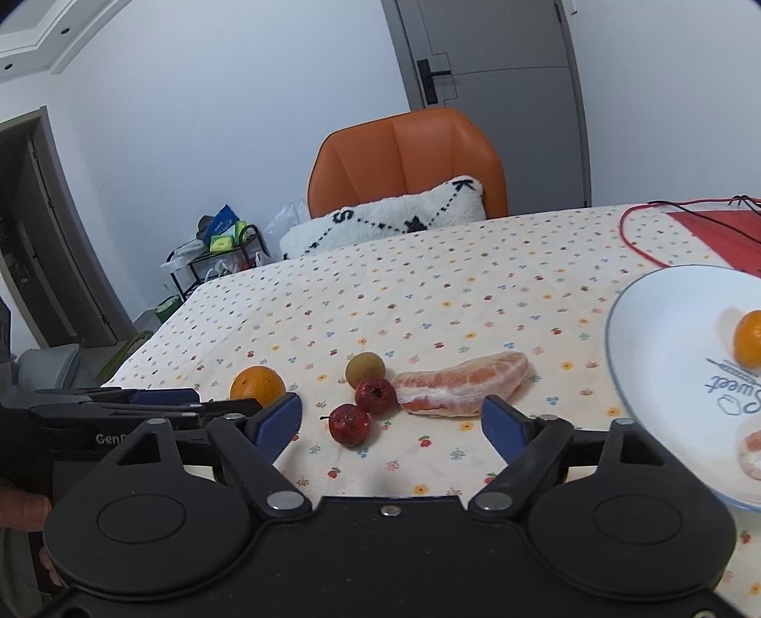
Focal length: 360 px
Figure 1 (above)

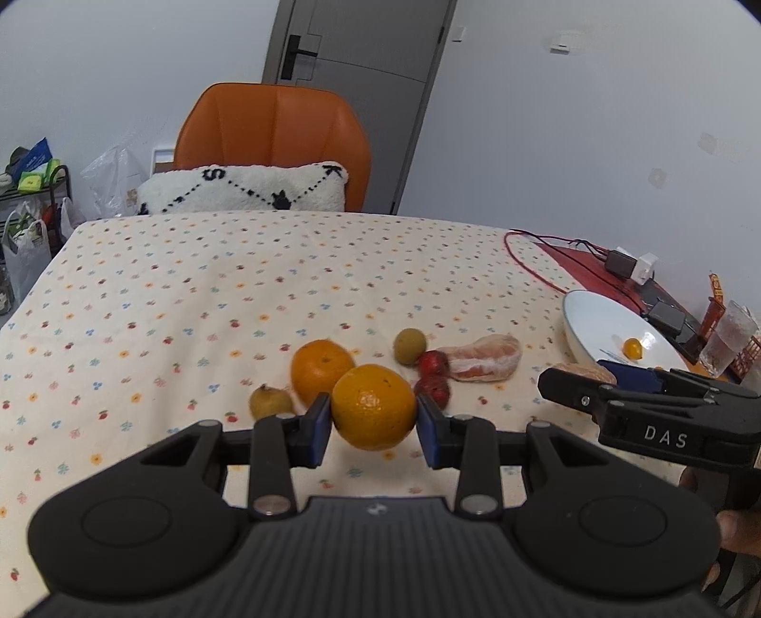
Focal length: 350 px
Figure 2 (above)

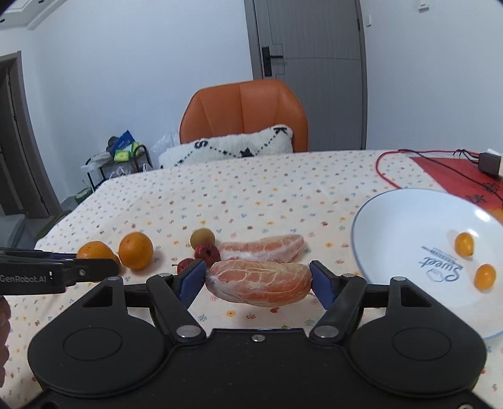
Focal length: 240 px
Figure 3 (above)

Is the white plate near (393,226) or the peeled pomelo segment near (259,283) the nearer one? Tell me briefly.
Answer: the peeled pomelo segment
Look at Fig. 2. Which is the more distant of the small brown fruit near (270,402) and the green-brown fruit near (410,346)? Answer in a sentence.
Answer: That would be the green-brown fruit.
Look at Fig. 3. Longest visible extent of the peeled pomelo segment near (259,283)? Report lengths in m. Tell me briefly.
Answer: Around 0.056 meters long.
